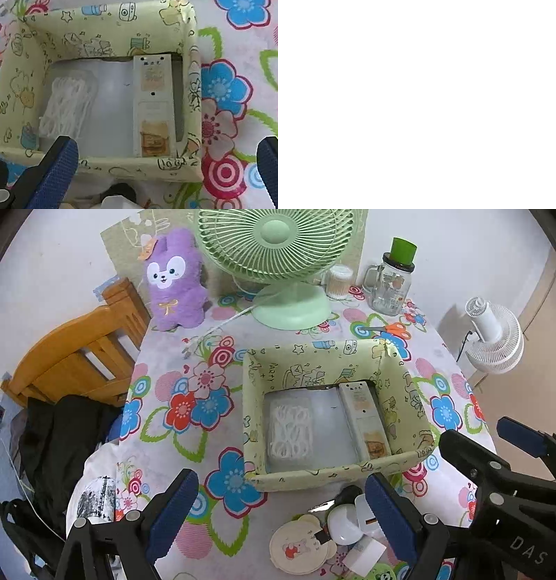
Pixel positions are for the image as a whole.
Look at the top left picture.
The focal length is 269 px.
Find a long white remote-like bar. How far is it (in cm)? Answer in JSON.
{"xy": [153, 101], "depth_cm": 28.3}
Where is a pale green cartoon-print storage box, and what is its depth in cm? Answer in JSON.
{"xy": [91, 165], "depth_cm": 18.7}
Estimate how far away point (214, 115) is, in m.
0.300
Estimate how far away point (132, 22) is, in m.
0.270
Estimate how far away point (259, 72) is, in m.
0.322
